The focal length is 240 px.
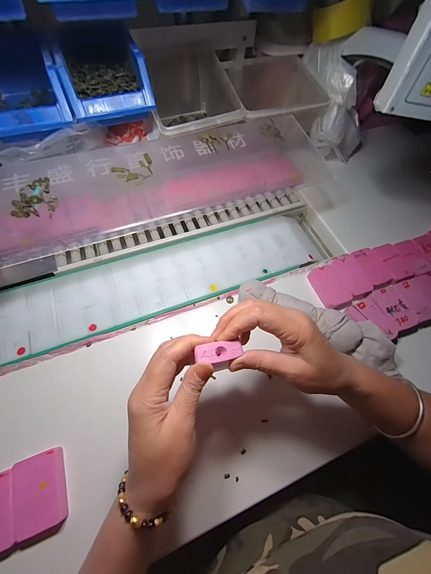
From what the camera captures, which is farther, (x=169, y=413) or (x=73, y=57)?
(x=73, y=57)

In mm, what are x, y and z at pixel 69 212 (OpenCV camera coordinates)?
(-257, -132, 428)

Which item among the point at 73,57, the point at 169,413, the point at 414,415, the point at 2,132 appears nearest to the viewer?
the point at 169,413

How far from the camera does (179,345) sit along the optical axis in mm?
211

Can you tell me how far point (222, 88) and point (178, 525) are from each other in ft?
2.209

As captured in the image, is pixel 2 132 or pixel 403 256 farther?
pixel 403 256

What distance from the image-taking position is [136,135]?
45.8cm

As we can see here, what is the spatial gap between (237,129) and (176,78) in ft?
0.680

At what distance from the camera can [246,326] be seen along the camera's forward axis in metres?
0.215

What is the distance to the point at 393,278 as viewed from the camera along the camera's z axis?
423 mm

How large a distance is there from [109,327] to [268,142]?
414 mm

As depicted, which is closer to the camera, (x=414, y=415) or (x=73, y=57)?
(x=414, y=415)

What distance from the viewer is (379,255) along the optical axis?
17.27 inches

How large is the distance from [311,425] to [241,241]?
11.96 inches

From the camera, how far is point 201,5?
1.082 feet

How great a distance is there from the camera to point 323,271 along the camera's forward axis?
413mm

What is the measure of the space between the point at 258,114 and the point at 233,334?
1.445 ft

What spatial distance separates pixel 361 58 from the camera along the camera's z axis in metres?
0.447

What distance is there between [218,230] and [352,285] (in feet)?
0.829

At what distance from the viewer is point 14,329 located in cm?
34.5

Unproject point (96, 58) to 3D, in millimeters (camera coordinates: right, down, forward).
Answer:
(-206, -394, 418)

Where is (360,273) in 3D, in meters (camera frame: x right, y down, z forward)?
(0.251, -0.023, 0.419)

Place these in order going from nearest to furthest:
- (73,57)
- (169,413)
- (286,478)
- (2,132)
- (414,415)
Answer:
(169,413)
(414,415)
(286,478)
(2,132)
(73,57)
